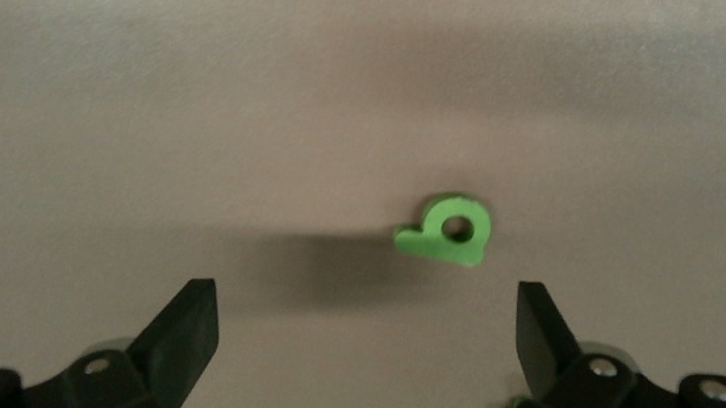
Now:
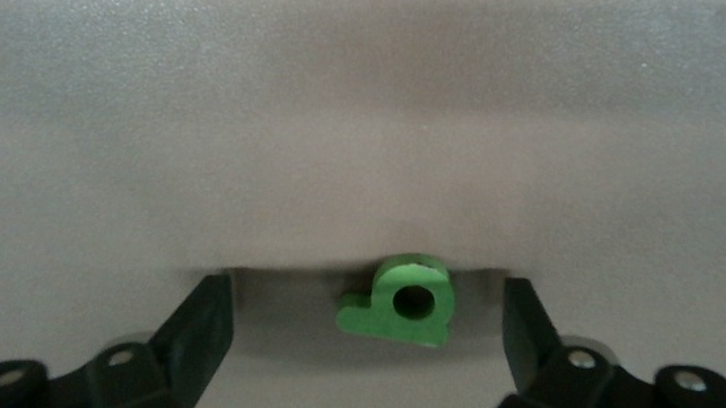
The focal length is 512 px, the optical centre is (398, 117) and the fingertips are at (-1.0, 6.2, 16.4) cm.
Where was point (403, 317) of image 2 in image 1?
[448, 241]
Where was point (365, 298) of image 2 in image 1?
[417, 226]
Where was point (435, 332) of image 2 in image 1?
[474, 253]
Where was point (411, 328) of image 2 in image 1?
[454, 250]
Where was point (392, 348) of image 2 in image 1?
[436, 268]
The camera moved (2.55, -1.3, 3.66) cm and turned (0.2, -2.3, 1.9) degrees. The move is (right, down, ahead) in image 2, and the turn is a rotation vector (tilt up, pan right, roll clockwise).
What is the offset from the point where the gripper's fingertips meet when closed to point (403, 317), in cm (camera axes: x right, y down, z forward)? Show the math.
In image 1: (448, 241)
Lens distortion: small
With the camera's turn undone = (448, 241) rotated by (-0.2, 2.3, -1.9) degrees = (473, 241)
Shift in y = 241 - 317 = -76 px
Pixels from centre = 241 - 117 = 124 px
Depth = (focal length * move down - pixels from centre * move ahead) / shift = (512 * (-1.3) - 124 * 3.66) / (-76) = (-665.6 - 453.84) / (-76) = -1119.44 / (-76) = 14.7 cm
Right of the camera = (x - centre x) * depth / focal length = (403 - 398) * 14.7 / 512 = 0.1 cm
Down from the camera = (y - centre y) * depth / focal length = (317 - 117) * 14.7 / 512 = 5.7 cm
From the fingertips = (right, down, depth) - fingertips = (0.1, 5.7, 14.7) - (-1.0, 6.2, 16.4) = (1.1, -0.5, -1.7) cm
Between the fingers? yes
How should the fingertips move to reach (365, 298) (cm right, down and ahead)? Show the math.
In image 1: (417, 226)
Lens distortion: small
With the camera's turn undone = (417, 226) rotated by (-0.2, 2.3, -1.9) degrees = (441, 227)
Shift in x = 441 - 365 = 76 px
Pixels from centre = 441 - 398 = 43 px
Depth = (focal length * move right - pixels from centre * move ahead) / shift = (512 * 2.55 - 43 * 3.66) / 76 = (1305.6 - 157.38) / 76 = 1148.22 / 76 = 15.1 cm
Right of the camera = (x - centre x) * depth / focal length = (365 - 398) * 15.1 / 512 = -1.0 cm
Down from the camera = (y - centre y) * depth / focal length = (298 - 117) * 15.1 / 512 = 5.3 cm
From the fingertips = (right, down, depth) - fingertips = (-1.0, 5.3, 15.1) - (-1.0, 6.2, 16.4) = (0.0, -0.9, -1.3) cm
Between the fingers? yes
